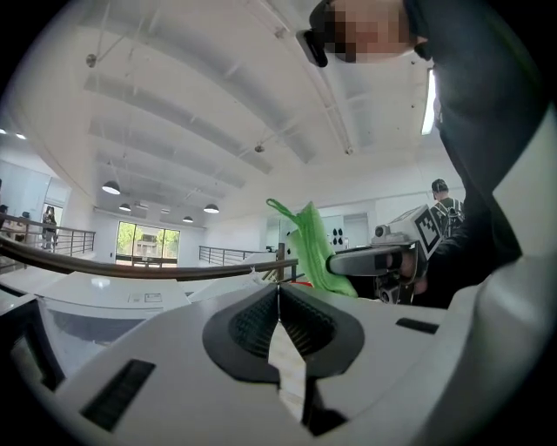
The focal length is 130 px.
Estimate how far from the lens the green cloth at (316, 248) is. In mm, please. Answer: The green cloth at (316, 248) sits about 159 millimetres away.
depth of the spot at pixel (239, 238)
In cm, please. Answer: 492 centimetres.
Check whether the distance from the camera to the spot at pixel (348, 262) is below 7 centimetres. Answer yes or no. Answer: no
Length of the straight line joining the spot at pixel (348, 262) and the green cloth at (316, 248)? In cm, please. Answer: I get 4 centimetres.
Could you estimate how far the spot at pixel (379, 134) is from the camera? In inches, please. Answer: Somewhere near 85 inches.
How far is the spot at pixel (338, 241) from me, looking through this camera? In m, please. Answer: Approximately 4.13 metres.
